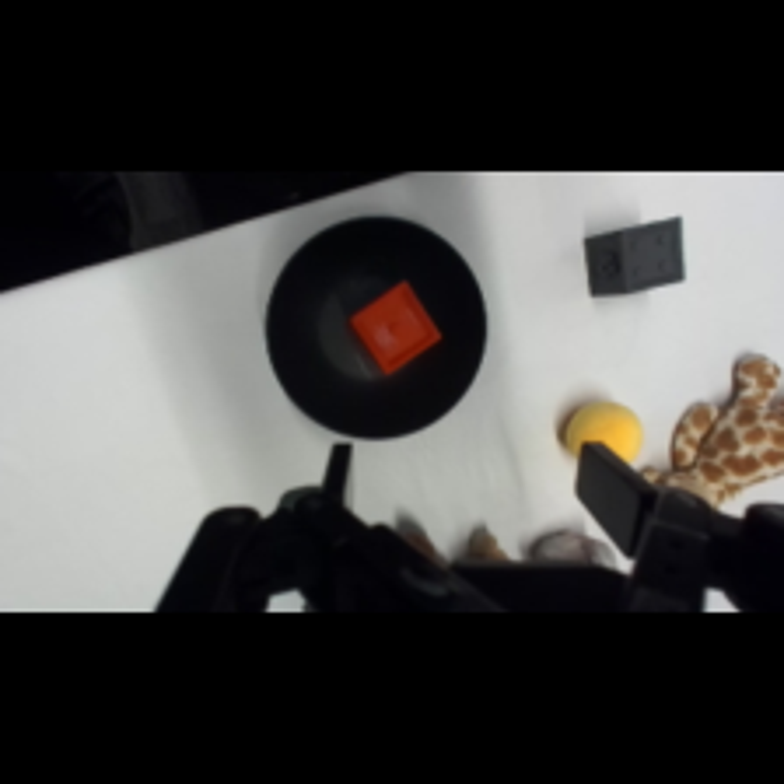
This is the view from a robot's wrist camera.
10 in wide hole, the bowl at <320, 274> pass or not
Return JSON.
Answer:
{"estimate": true}
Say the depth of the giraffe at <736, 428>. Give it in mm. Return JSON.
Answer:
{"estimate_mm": 424}
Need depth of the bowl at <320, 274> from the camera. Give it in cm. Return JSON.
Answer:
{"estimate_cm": 36.5}
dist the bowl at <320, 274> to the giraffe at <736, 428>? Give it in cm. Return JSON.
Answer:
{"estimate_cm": 43.3}
